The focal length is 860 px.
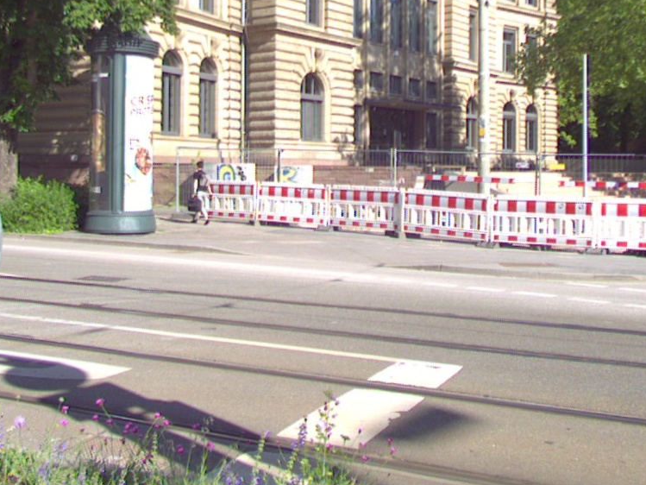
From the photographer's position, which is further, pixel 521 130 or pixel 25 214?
pixel 521 130

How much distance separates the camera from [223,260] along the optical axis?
607 inches

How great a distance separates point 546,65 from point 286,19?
10.1 metres

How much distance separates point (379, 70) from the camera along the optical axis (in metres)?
40.6

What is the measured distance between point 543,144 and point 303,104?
83.8 feet

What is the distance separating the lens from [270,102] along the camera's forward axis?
3358cm

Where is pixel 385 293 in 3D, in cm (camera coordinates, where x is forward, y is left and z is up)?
(1083, -75, -60)

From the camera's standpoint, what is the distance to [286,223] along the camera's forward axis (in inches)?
861

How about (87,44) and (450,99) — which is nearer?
(87,44)

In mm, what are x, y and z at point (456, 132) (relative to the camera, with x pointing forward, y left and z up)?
(45761, -7029, 5670)

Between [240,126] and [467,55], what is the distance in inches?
680

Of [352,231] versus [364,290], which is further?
[352,231]

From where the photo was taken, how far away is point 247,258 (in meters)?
15.9

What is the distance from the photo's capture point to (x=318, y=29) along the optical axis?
35.9 m

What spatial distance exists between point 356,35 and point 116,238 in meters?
23.4

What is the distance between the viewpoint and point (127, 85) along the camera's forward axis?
18929mm

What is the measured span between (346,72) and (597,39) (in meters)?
12.0

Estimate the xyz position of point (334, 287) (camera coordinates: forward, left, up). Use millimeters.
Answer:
(11224, -129, -552)

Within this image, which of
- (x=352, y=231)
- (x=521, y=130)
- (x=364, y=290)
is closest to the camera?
(x=364, y=290)

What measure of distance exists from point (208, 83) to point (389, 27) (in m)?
12.1

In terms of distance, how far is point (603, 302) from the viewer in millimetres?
10348

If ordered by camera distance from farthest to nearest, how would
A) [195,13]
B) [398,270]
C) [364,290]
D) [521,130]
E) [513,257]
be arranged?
1. [521,130]
2. [195,13]
3. [513,257]
4. [398,270]
5. [364,290]

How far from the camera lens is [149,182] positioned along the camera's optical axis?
64.3 feet
